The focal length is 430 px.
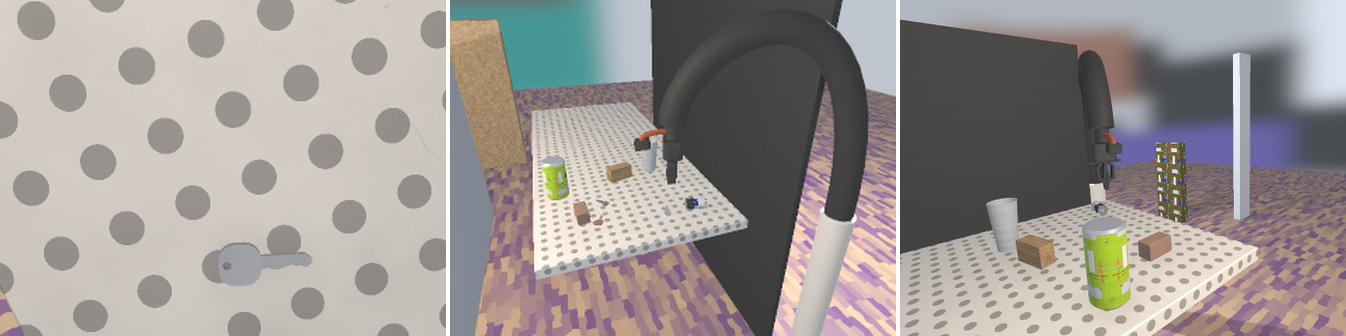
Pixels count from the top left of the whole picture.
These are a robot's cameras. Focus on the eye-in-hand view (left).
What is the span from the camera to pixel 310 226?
20.0 centimetres

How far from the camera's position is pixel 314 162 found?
197 millimetres

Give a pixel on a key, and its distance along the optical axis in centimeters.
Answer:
(253, 263), 19.9 centimeters

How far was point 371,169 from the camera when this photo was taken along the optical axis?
196 mm

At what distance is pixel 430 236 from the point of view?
198 millimetres

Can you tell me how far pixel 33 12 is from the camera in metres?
0.20

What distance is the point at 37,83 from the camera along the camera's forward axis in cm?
19.9

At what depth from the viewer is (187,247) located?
0.666ft

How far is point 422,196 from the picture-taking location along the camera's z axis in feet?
0.64
